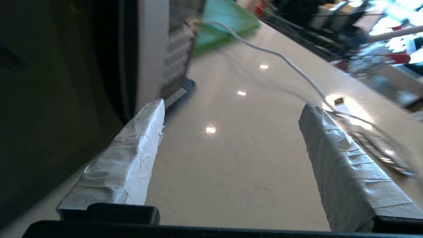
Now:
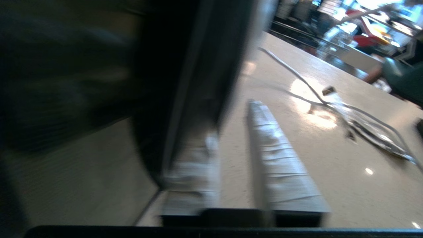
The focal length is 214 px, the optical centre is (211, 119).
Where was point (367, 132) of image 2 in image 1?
[372, 145]
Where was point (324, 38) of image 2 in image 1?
[359, 53]
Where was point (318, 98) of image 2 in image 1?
[328, 106]
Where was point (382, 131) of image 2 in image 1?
[389, 146]
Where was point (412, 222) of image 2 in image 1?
hidden
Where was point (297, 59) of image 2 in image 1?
[316, 69]
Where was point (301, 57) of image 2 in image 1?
[322, 66]
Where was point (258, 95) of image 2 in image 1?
[268, 95]
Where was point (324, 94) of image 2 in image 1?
[335, 103]
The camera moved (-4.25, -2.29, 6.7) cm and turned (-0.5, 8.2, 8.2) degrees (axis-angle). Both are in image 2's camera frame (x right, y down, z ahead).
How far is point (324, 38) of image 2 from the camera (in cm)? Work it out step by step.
Match in image 1: (359, 53)
Lens distortion: small
Without the rotation = (359, 53) rotated by (0.5, -8.2, -8.2) degrees = (308, 39)
Disparity in x = 308 − 324 = -16 px
Pixels from centre = 308 − 211 = 97 px
Depth = (focal length × move right − pixels from centre × move ahead) ÷ disparity = (214 × (-4.25) − 97 × 6.7) ÷ (-16) = (-909.5 − 649.9) ÷ (-16) = -1559.4 ÷ (-16) = 97.5 cm
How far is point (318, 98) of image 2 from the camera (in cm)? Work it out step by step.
Match in image 1: (328, 106)
Lens distortion: small
Without the rotation = (328, 106) rotated by (0.5, -8.2, -8.2) degrees = (288, 92)
Disparity in x = 288 − 318 = -30 px
Pixels from centre = 288 − 211 = 77 px
Depth = (focal length × move right − pixels from centre × move ahead) ÷ disparity = (214 × (-4.25) − 77 × 6.7) ÷ (-30) = (-909.5 − 515.9) ÷ (-30) = -1425.4 ÷ (-30) = 47.5 cm
